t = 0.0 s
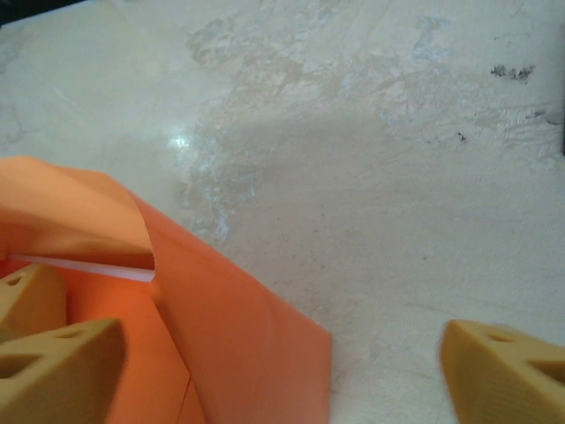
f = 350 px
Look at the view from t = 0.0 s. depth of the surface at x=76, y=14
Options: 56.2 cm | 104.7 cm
56.2 cm
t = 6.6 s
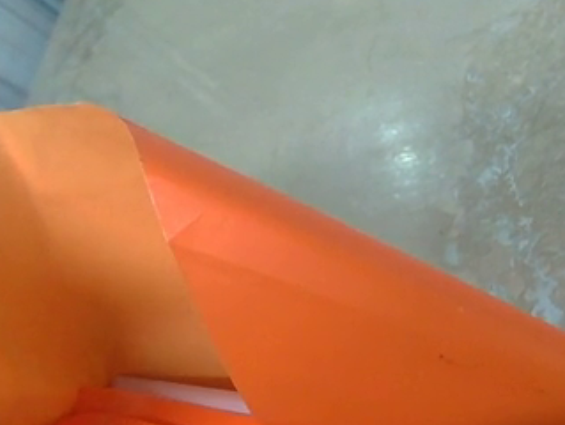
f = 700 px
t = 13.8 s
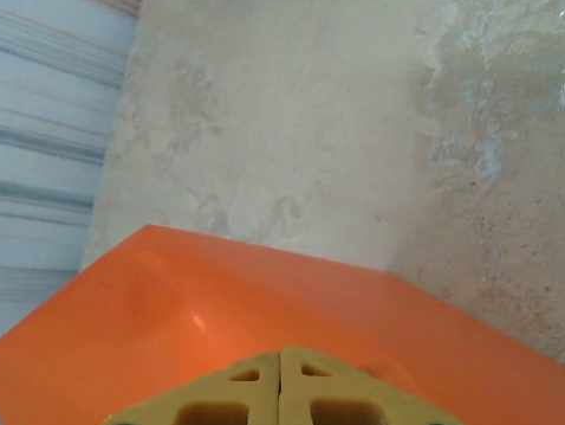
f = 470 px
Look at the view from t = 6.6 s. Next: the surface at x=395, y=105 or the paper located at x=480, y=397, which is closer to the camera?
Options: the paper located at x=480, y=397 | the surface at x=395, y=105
the paper located at x=480, y=397
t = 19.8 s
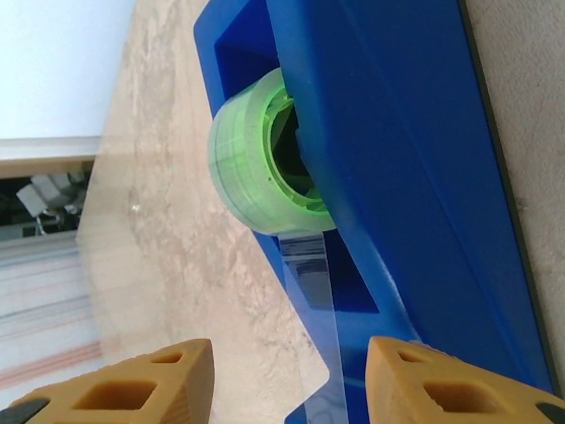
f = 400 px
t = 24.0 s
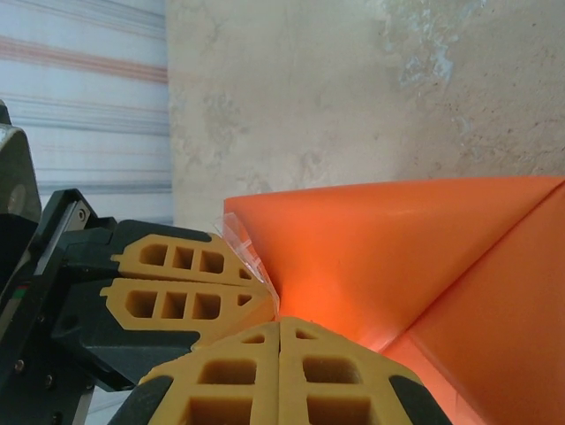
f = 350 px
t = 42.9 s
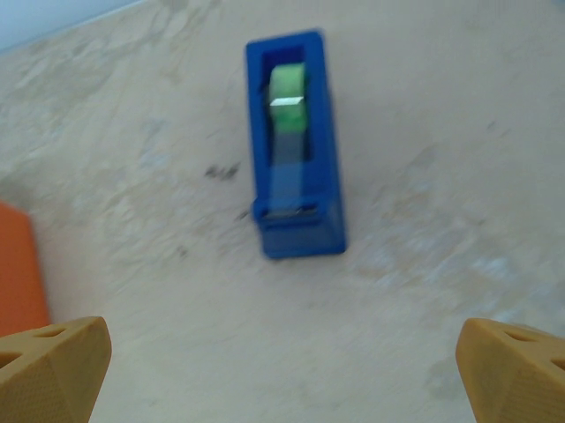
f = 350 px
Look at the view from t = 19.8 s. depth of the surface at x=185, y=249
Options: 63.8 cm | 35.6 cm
35.6 cm
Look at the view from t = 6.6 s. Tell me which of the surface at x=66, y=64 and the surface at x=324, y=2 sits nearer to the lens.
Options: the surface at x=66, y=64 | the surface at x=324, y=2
the surface at x=324, y=2
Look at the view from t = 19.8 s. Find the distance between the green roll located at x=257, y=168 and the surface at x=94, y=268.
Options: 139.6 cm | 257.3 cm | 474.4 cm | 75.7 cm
75.7 cm
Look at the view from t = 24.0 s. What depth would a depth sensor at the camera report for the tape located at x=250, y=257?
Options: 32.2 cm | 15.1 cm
15.1 cm
